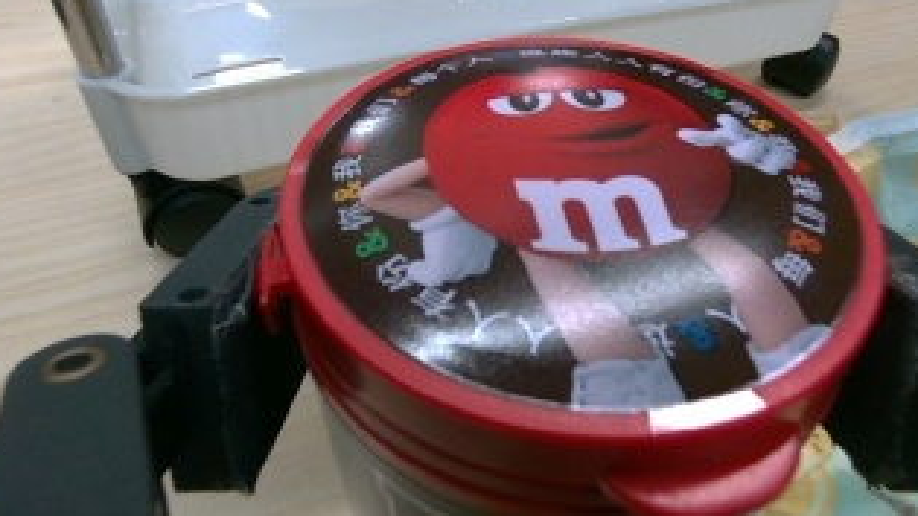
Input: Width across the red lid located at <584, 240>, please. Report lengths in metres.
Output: about 0.062 metres
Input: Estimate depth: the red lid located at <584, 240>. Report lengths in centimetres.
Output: about 6.8 centimetres
